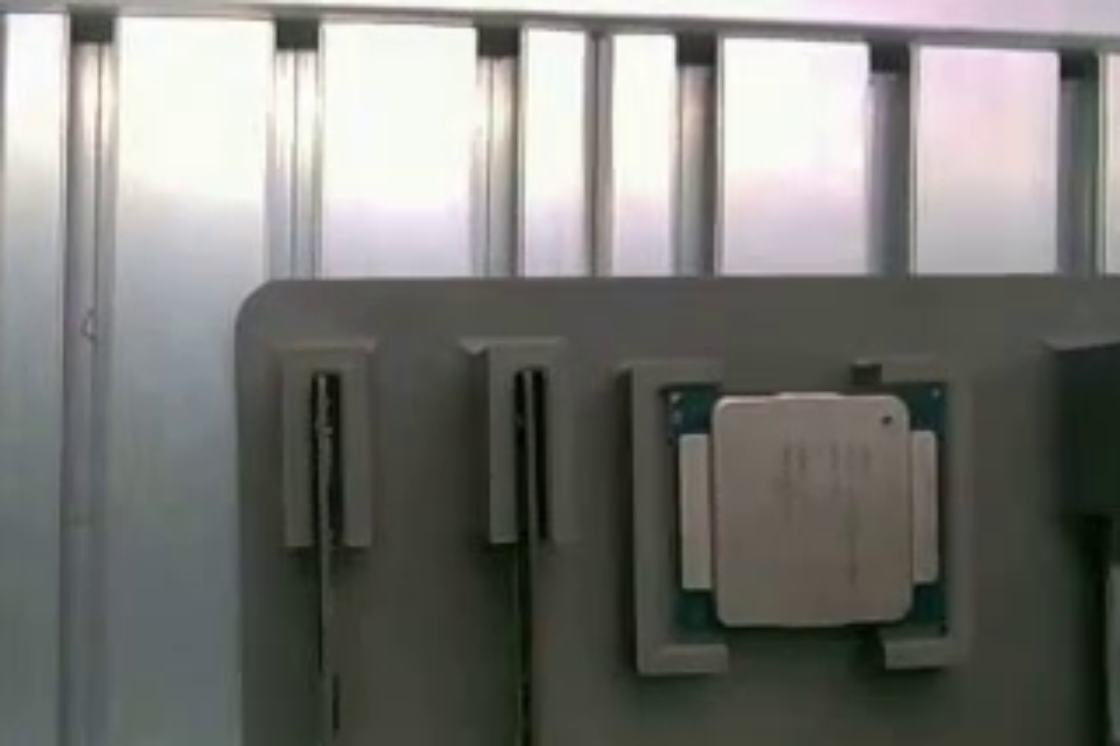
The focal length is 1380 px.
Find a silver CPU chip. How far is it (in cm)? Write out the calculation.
Location: (813, 551)
Edges: (815, 397), (815, 625)
Apparent size = 625 - 397 = 228 px
True size ~ 4.2 cm
Distance from the camera = focal length * true size / apparent size = 1380 * 4.2 / 228 = 25.4 cm
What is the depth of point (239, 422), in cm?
26.3
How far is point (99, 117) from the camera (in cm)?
27.2
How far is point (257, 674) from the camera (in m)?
0.262
